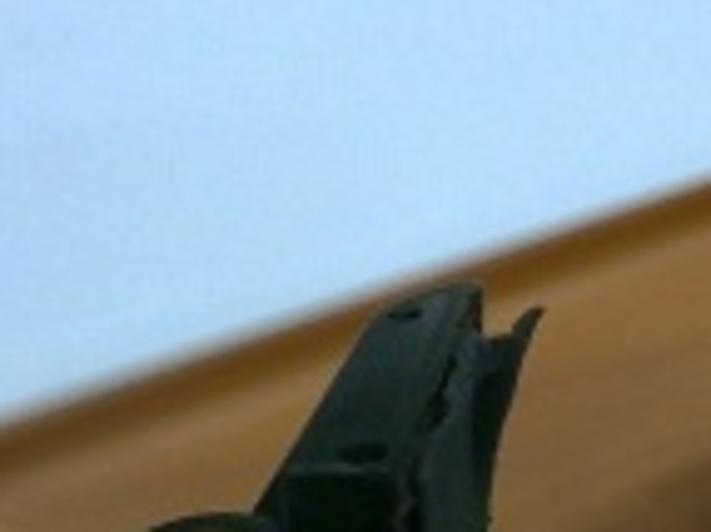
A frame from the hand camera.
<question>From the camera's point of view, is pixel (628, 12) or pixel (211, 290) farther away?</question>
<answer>The more distant is pixel (628, 12).</answer>
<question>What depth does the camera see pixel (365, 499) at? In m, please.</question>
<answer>Somewhere near 0.077m.</answer>
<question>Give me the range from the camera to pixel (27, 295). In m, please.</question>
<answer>About 0.244m from the camera.</answer>
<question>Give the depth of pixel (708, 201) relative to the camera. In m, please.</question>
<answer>Its depth is about 0.244m.</answer>
